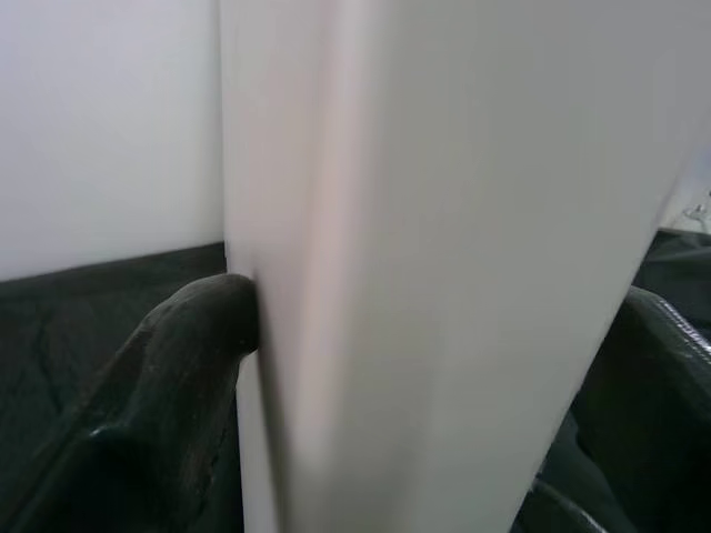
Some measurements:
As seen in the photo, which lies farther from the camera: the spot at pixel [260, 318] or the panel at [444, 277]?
the spot at pixel [260, 318]
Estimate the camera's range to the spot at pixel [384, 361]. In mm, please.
60 mm
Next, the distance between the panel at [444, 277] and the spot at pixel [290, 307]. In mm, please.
22 mm
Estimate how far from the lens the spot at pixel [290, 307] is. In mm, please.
65 mm
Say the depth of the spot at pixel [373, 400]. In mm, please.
62 mm
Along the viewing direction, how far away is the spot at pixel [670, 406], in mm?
63 mm
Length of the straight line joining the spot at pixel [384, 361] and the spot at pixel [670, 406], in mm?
41 mm
